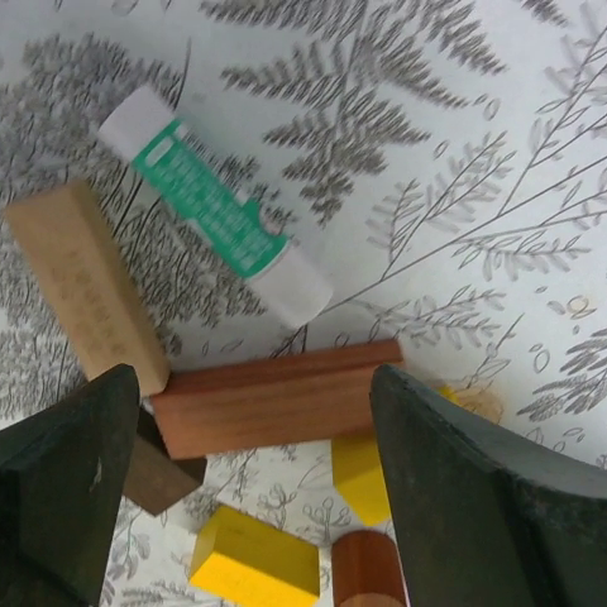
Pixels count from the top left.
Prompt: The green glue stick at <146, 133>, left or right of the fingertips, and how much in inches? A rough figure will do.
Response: Left by 1 inch

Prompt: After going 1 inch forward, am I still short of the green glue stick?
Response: Yes

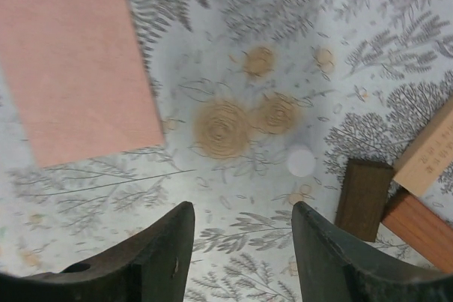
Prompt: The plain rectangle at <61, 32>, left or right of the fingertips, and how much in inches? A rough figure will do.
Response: Left by 5 inches

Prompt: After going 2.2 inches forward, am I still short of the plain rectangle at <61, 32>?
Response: Yes

